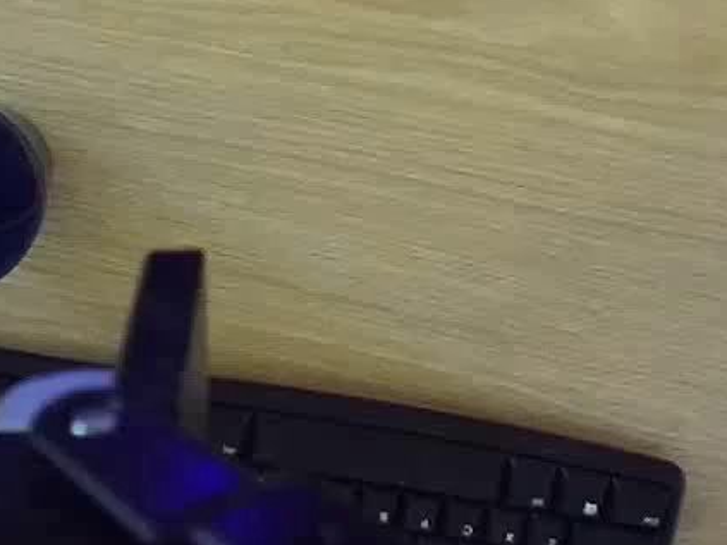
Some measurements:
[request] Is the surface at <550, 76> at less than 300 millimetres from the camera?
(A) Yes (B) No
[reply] B
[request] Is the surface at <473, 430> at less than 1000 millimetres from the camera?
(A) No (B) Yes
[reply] B
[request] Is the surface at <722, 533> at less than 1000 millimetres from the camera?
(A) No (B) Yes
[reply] B
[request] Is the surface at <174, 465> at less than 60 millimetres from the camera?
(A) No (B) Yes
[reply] A
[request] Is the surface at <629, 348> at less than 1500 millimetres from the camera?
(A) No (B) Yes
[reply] B
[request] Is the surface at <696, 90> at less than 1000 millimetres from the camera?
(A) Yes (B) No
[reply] A
